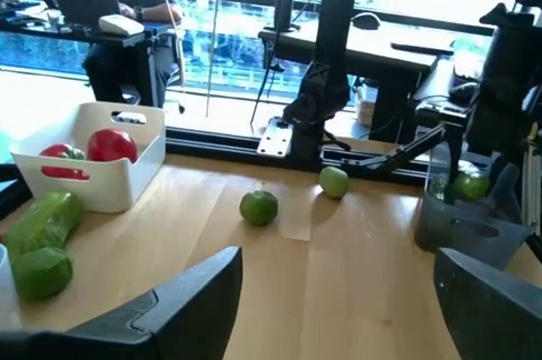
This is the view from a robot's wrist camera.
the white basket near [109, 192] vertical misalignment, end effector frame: 9.1 centimetres down
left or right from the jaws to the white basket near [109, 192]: left
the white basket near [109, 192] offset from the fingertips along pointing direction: 33.7 centimetres
